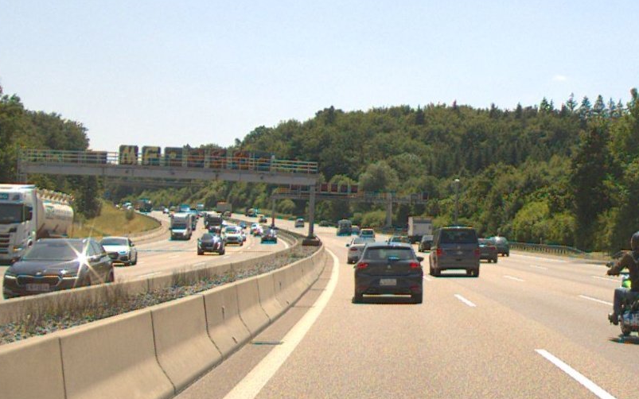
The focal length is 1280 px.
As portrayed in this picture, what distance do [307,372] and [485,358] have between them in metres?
2.71

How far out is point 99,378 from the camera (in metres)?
10.1

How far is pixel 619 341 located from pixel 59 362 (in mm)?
11592

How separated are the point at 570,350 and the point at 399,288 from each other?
12510 mm

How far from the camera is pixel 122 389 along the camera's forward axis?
10.7 m

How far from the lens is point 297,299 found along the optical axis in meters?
30.6

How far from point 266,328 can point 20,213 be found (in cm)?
4993

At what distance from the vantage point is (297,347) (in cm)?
1801

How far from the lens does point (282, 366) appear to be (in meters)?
15.3

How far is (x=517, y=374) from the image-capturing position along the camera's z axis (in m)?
14.3

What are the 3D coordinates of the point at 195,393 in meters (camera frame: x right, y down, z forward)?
(-1.22, 1.82, 12.80)

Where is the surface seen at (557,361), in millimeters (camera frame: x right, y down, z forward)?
(2989, 1941, 15967)

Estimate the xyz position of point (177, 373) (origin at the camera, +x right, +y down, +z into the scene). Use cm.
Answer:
(-141, 168, 1303)

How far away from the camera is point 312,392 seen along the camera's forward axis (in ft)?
41.9

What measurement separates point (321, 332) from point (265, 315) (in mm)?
2037

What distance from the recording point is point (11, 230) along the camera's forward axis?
6677 cm

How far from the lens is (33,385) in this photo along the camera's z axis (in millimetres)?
8416
